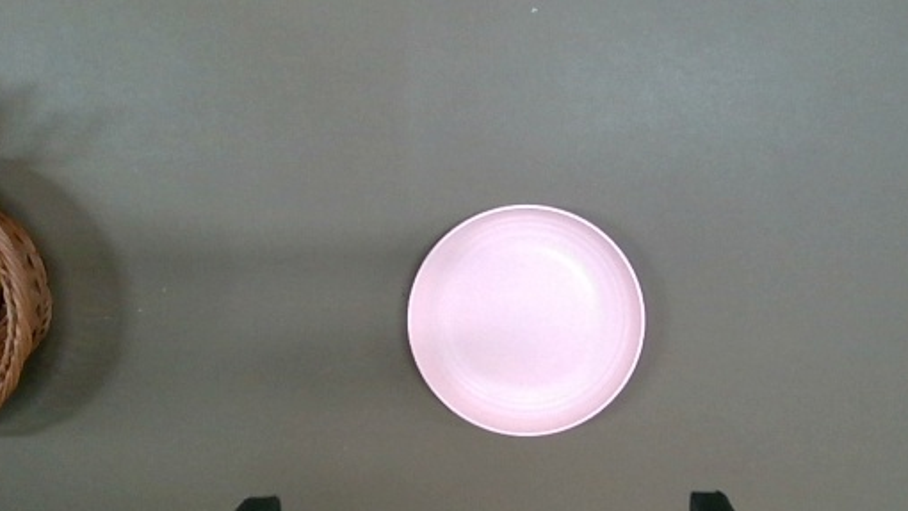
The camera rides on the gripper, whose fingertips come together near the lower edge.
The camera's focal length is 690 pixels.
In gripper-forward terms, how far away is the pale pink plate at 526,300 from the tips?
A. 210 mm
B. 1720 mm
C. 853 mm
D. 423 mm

D.

